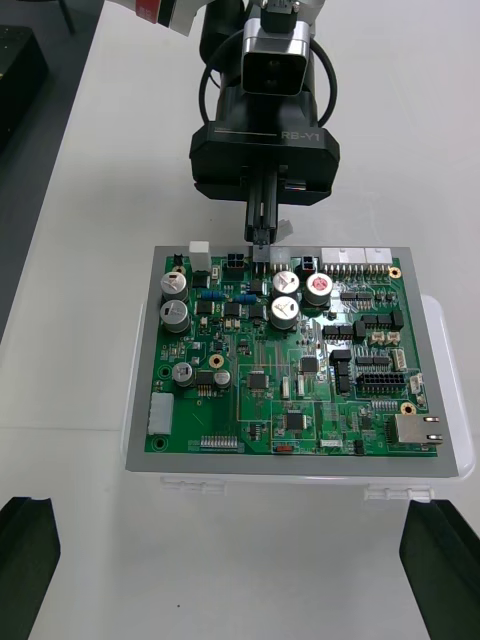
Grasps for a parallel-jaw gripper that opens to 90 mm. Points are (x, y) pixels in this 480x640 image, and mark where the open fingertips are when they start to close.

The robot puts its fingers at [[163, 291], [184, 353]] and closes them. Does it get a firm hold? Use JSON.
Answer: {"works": false, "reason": "blocked"}

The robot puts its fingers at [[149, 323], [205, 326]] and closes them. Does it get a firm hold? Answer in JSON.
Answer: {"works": true}

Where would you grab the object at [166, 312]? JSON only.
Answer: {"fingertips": [[136, 330], [217, 309]]}

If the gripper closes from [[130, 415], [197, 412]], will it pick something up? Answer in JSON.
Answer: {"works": true}

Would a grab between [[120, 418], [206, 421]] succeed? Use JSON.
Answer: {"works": true}

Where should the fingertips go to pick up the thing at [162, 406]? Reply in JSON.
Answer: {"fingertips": [[136, 415], [192, 415]]}

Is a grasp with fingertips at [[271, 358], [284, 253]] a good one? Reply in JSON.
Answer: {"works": true}

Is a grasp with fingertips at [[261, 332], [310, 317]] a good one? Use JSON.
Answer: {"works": true}

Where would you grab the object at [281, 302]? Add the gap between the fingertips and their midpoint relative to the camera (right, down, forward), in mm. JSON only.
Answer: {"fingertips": [[262, 273], [311, 334]], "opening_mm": 56, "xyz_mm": [35, -12, 268]}

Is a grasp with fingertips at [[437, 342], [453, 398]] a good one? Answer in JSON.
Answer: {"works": false, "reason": "misses"}

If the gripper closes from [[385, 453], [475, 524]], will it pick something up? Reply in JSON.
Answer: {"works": false, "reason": "slips"}

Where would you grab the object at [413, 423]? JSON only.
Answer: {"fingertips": [[406, 399], [417, 466]]}

